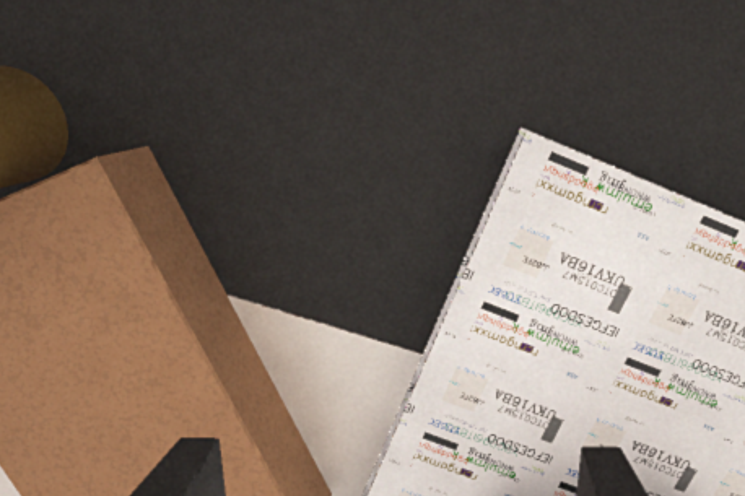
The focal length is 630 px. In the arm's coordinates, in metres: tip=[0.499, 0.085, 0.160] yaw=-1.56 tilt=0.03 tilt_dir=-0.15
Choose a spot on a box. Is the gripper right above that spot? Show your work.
Box: pixel (113, 358)
Going straight down, the gripper lands at: (420, 325)
Offset right in the picture ≈ -0.091 m
Offset up in the picture ≈ 0.001 m
Picture right, in the arm's axes = (cos(yaw), sin(yaw)) = (cos(-1.56), sin(-1.56)) = (0.011, -1.000)
Picture up, in the arm's axes = (-sin(yaw), cos(yaw)) = (1.000, 0.011)
Move = offset right * picture right + offset up * picture up = -0.091 * (0.011, -1.000) + 0.001 * (1.000, 0.011) = (0.000, 0.091) m
Target = tip + move = (0.499, 0.085) + (0.000, 0.091) = (0.499, 0.176) m
Distance to move = sqrt(0.000^2 + 0.091^2) = 0.091 m
Lined up (within 0.02 m)? 0.091 >= 0.02, so no
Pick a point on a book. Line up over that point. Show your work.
Book: pixel (604, 360)
Going straight down, the gripper lands at: (420, 325)
Offset right in the picture ≈ 0.062 m
Offset up in the picture ≈ -0.004 m
Picture right, in the arm's axes = (cos(yaw), sin(yaw)) = (cos(-1.56), sin(-1.56)) = (0.011, -1.000)
Picture up, in the arm's axes = (-sin(yaw), cos(yaw)) = (1.000, 0.011)
Move = offset right * picture right + offset up * picture up = 0.062 * (0.011, -1.000) + (-0.004) * (1.000, 0.011) = (-0.003, -0.062) m
Target = tip + move = (0.499, 0.085) + (-0.003, -0.062) = (0.496, 0.023) m
Distance to move = sqrt((-0.003)^2 + (-0.062)^2) = 0.062 m
Lined up to begin with (within 0.02 m)? 0.062 >= 0.02, so no
